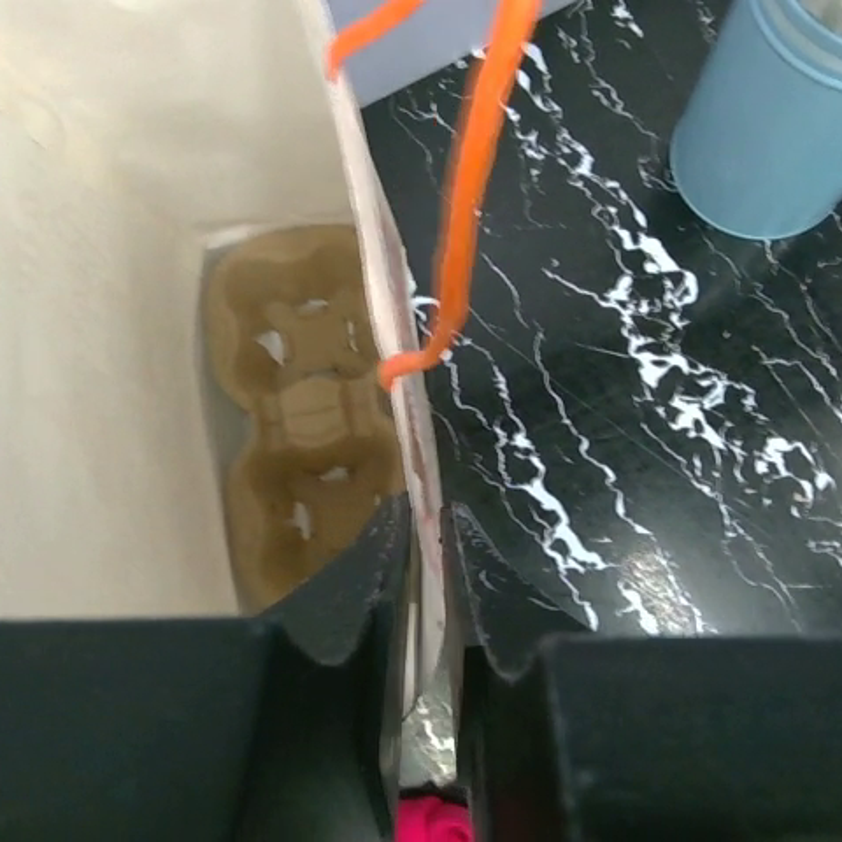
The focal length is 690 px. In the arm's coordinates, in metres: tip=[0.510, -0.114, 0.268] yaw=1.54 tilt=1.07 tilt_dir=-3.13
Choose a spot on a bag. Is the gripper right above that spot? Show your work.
Bag: pixel (76, 149)
Spot straight below the gripper: (470, 550)
Gap right in the image ≈ -0.163 m
Gap up in the image ≈ 0.162 m
Image right, in the arm's axes = (cos(yaw), sin(yaw)) = (cos(1.54), sin(1.54)) = (0.031, 1.000)
Image up, in the arm's axes = (-sin(yaw), cos(yaw)) = (-1.000, 0.031)
Move = gap right × image right + gap up × image up = -0.163 × (0.031, 1.000) + 0.162 × (-1.000, 0.031) = (-0.167, -0.158) m
Target = tip + move = (0.510, -0.114) + (-0.167, -0.158) = (0.343, -0.272) m
Distance to move = √((-0.167)² + (-0.158)²) = 0.230 m
Lined up (within 0.02 m)? 0.230 ≥ 0.02, so no
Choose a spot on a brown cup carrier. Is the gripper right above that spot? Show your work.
Brown cup carrier: pixel (290, 342)
Spot straight below the gripper: (470, 550)
Gap right in the image ≈ -0.102 m
Gap up in the image ≈ 0.114 m
Image right, in the arm's axes = (cos(yaw), sin(yaw)) = (cos(1.54), sin(1.54)) = (0.031, 1.000)
Image up, in the arm's axes = (-sin(yaw), cos(yaw)) = (-1.000, 0.031)
Move = gap right × image right + gap up × image up = -0.102 × (0.031, 1.000) + 0.114 × (-1.000, 0.031) = (-0.117, -0.098) m
Target = tip + move = (0.510, -0.114) + (-0.117, -0.098) = (0.393, -0.212) m
Distance to move = √((-0.117)² + (-0.098)²) = 0.153 m
Lined up (within 0.02 m)? 0.153 ≥ 0.02, so no
